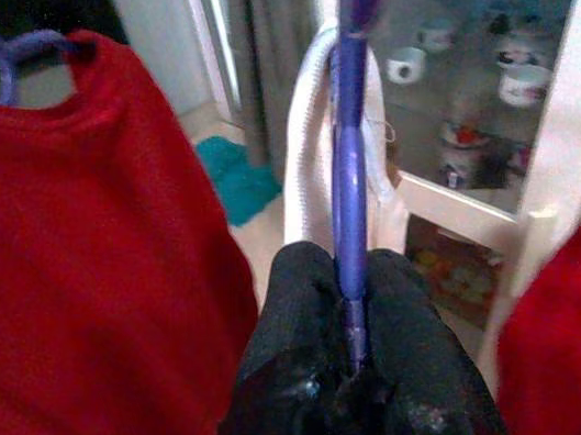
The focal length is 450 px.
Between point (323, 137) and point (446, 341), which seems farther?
point (323, 137)

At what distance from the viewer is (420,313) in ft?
0.231

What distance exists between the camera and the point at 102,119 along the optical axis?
0.232 meters

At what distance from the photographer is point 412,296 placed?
0.075 m

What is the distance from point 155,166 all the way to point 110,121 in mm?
36

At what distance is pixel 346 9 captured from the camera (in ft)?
0.245

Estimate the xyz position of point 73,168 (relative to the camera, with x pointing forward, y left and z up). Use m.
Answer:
(0.225, 0.108, 0.024)

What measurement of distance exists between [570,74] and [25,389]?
437 mm

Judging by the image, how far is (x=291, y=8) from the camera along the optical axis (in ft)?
2.907

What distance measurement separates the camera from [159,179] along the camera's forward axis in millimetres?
263

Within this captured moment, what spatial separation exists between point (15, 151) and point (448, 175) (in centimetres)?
59.0

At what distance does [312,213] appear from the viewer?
0.361 ft

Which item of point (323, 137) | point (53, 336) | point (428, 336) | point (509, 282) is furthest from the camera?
point (509, 282)

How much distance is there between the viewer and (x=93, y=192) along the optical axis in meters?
0.237

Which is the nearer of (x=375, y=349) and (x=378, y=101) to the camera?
(x=375, y=349)

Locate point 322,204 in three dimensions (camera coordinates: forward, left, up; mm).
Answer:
(112, -8, 3)

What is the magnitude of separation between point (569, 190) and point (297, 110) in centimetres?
40.9

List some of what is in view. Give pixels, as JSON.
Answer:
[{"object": "purple hanger", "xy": [349, 173]}]
